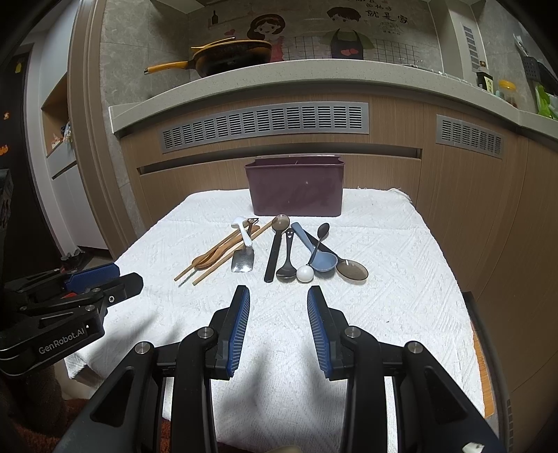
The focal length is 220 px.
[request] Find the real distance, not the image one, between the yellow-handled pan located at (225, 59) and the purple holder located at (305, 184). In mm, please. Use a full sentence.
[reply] The vector from the yellow-handled pan located at (225, 59) to the purple holder located at (305, 184) has a length of 572 mm.
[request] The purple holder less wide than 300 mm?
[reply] Yes.
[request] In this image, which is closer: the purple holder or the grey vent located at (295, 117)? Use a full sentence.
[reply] Depth-wise, of the purple holder and the grey vent located at (295, 117), the nearer is the purple holder.
